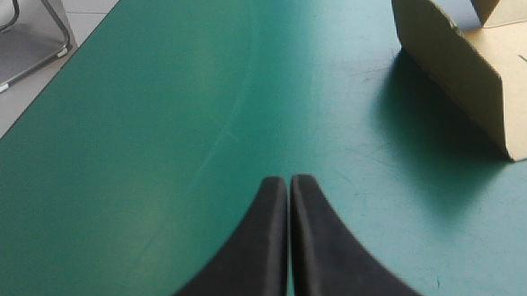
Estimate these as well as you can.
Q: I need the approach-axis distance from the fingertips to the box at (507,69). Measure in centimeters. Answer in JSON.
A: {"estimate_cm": 33.0}
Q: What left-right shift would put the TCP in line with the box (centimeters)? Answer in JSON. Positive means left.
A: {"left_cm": -22.9}
